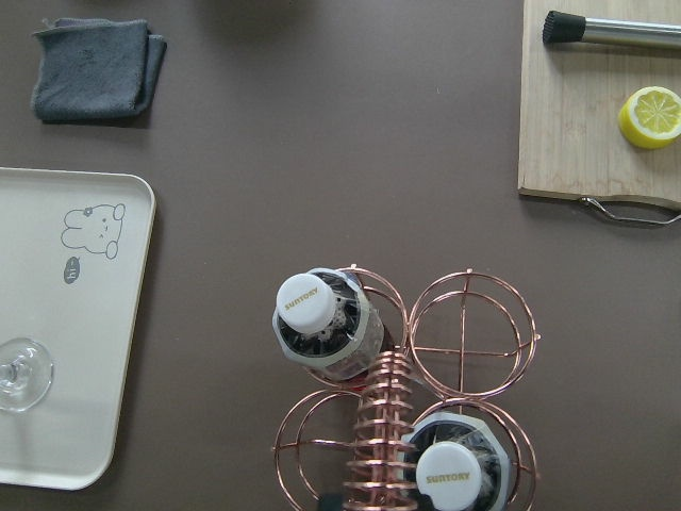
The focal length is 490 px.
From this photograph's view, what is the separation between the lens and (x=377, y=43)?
1.820 feet

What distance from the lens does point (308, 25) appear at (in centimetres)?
56.5

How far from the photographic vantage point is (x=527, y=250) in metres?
0.491

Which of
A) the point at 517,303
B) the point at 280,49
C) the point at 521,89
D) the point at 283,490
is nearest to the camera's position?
the point at 283,490

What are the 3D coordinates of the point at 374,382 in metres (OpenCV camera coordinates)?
(0.022, 0.083, 0.330)

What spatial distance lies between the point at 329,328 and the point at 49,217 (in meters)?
0.380

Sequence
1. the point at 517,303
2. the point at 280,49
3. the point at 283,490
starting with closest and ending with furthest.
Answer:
the point at 283,490, the point at 517,303, the point at 280,49

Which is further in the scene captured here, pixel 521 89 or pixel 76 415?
pixel 521 89

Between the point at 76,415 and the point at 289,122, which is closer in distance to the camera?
the point at 76,415

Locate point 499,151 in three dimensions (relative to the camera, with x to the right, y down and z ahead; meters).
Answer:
(0.166, -0.112, 0.517)

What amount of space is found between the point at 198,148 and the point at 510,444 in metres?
0.428

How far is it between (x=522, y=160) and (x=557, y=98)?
0.080 m

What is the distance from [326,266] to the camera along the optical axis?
1.628ft

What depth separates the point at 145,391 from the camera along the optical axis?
473 mm

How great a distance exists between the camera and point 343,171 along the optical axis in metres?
0.519

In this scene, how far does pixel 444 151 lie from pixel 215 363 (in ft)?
1.037

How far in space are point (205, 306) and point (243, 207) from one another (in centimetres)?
10.8

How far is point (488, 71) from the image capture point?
0.540 m

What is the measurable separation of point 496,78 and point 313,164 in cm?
22.1

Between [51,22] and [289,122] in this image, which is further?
[51,22]

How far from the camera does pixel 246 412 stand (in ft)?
1.525

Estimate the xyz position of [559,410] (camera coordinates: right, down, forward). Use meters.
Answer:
(0.201, 0.140, 0.455)

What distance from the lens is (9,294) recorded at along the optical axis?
0.499 m
